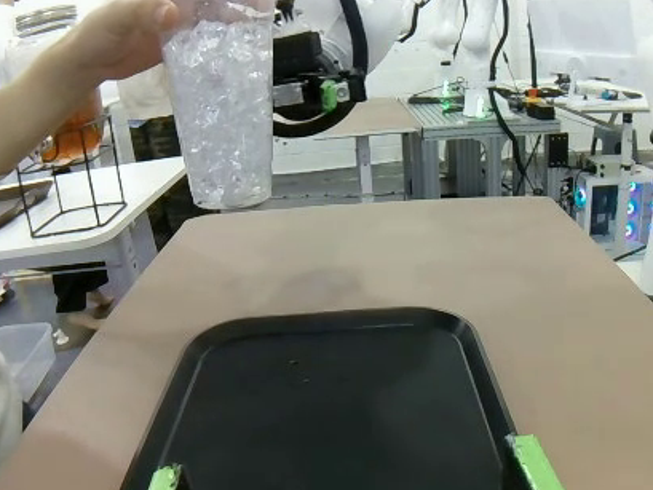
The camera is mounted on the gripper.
Question: Distance of the spot at pixel (414, 102) from the lens?
(1) 2.86 m (2) 1.30 m (3) 0.59 m
Answer: 1

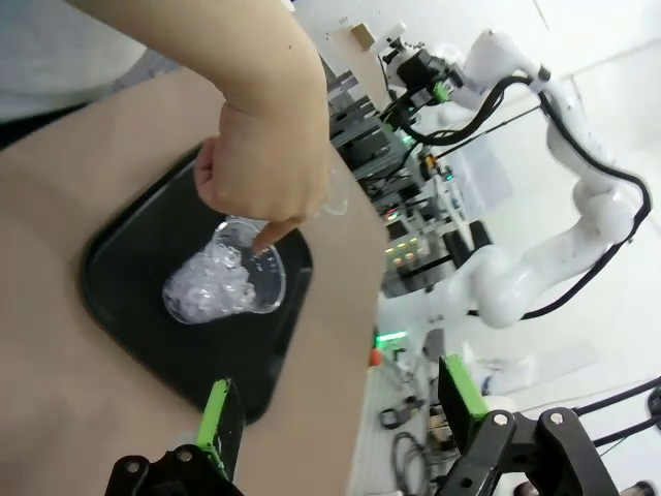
Question: Distance of the spot at pixel (556, 317) from the lens?
(1) 2.39 m (2) 0.81 m (3) 4.10 m (4) 1.39 m
Answer: 1

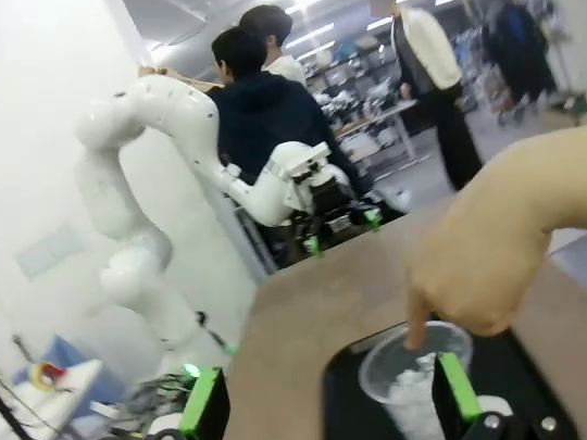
Question: Distance of the spot at pixel (377, 405) from the lens?
(1) 0.45 m (2) 0.25 m
Answer: 1

